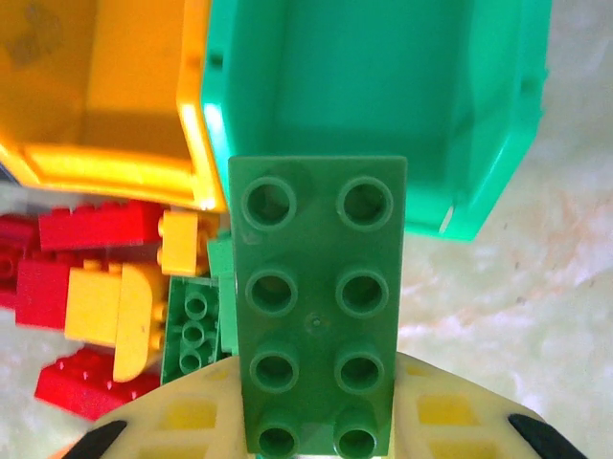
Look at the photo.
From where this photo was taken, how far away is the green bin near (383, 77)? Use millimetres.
206 mm

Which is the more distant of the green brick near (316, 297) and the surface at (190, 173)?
The surface at (190, 173)

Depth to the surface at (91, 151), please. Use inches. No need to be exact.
7 in

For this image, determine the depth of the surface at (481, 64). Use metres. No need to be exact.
0.16 m

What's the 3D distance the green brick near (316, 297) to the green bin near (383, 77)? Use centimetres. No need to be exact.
17 cm

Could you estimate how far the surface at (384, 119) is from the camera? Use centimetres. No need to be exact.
21 cm

